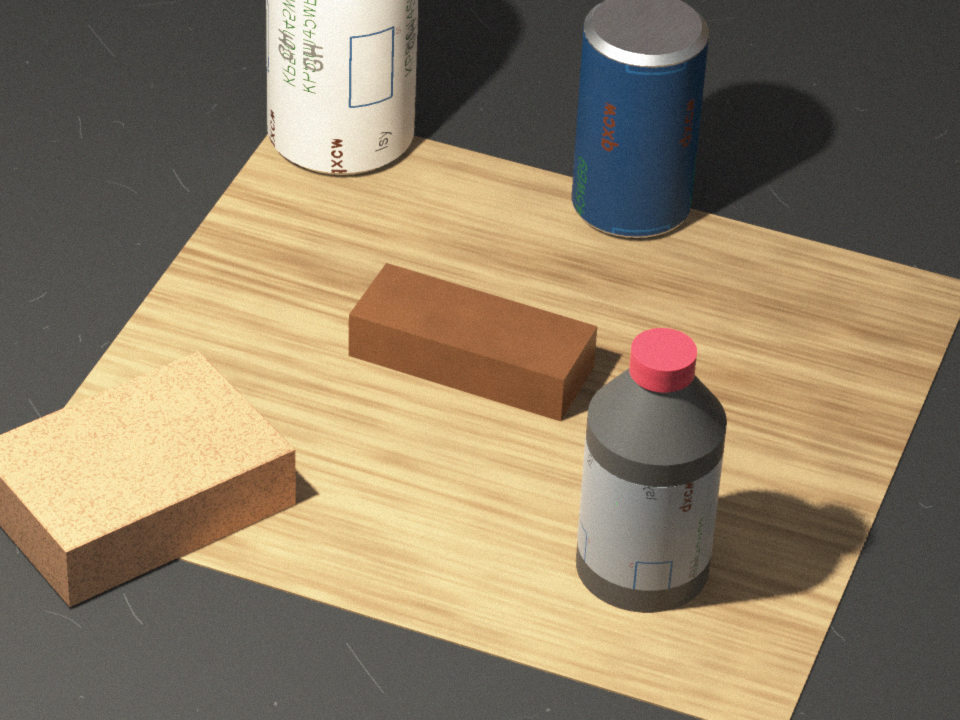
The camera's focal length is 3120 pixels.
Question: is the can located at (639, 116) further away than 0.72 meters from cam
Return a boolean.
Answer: True

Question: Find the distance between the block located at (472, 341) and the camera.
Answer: Looks like 1.58 meters.

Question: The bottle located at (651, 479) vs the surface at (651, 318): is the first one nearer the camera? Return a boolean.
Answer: True

